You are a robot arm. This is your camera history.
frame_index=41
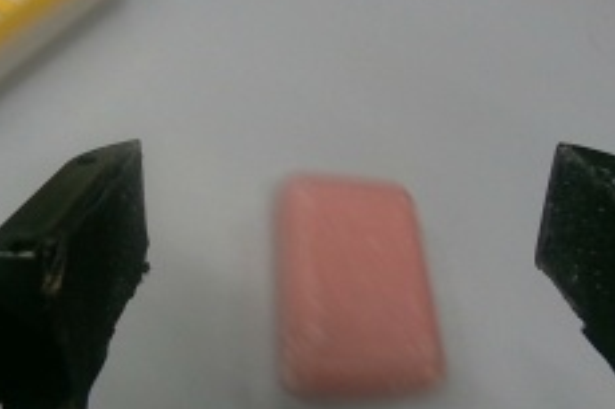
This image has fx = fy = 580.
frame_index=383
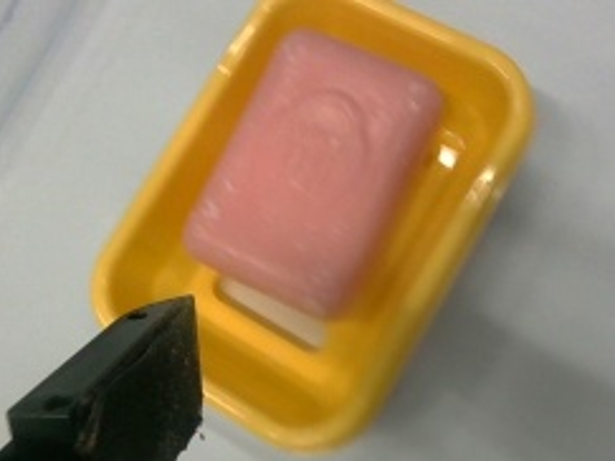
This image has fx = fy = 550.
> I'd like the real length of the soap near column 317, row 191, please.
approximately 8.8cm
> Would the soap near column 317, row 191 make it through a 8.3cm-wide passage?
yes
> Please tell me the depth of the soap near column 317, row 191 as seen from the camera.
approximately 15.3cm
